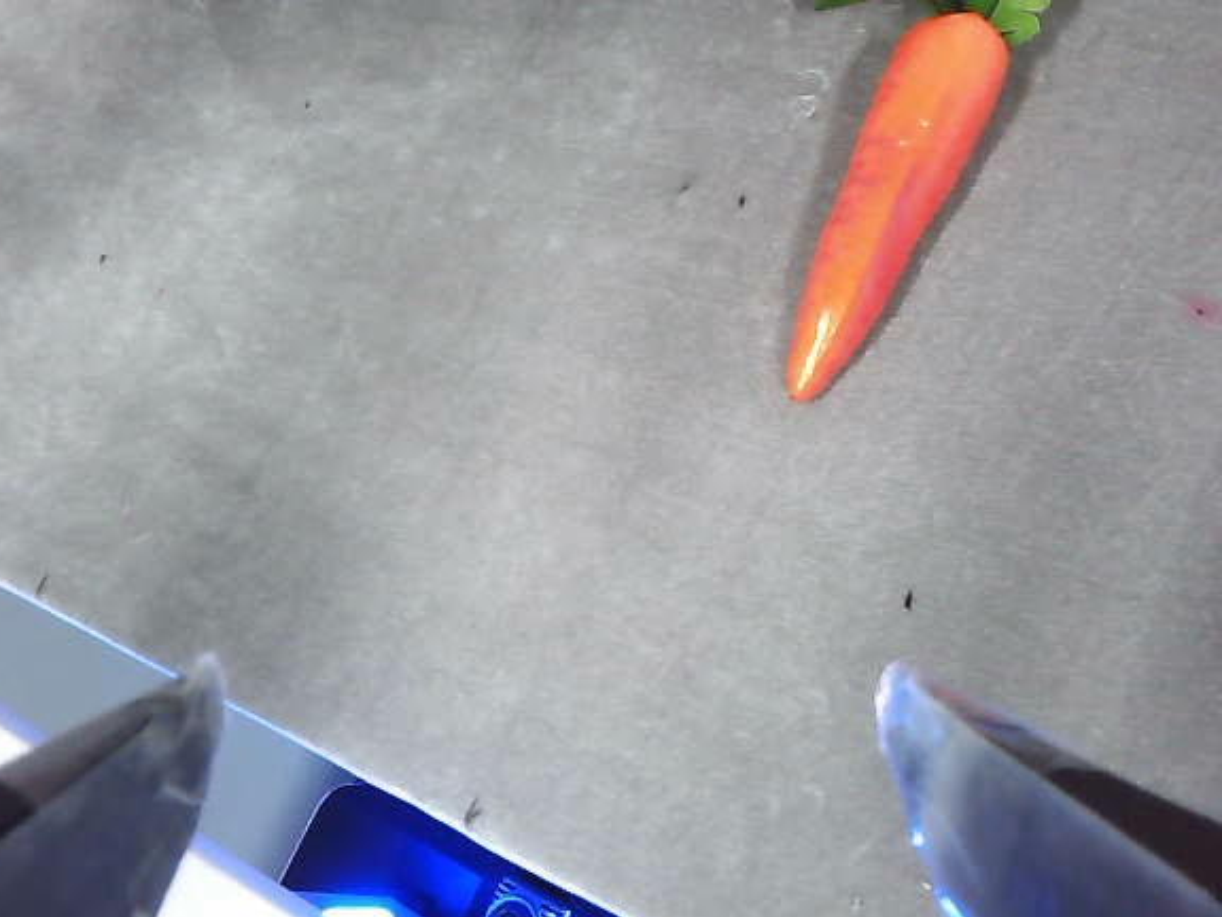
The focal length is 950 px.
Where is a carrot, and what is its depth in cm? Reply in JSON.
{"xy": [940, 85], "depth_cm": 32.1}
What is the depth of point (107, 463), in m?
0.417
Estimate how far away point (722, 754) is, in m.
0.315
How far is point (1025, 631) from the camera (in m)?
0.300
